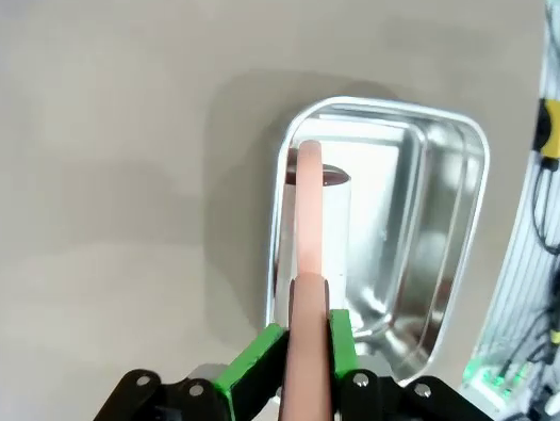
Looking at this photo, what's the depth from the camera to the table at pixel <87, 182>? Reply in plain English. The table at pixel <87, 182> appears at a camera distance of 20 cm.
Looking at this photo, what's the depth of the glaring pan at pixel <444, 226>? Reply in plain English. The glaring pan at pixel <444, 226> appears at a camera distance of 24 cm.
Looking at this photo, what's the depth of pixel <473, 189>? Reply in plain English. Pixel <473, 189> appears at a camera distance of 21 cm.
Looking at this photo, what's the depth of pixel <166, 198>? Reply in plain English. Pixel <166, 198> appears at a camera distance of 22 cm.
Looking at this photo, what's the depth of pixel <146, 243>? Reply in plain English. Pixel <146, 243> appears at a camera distance of 22 cm.
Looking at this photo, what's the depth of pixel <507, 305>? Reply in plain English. Pixel <507, 305> appears at a camera distance of 57 cm.
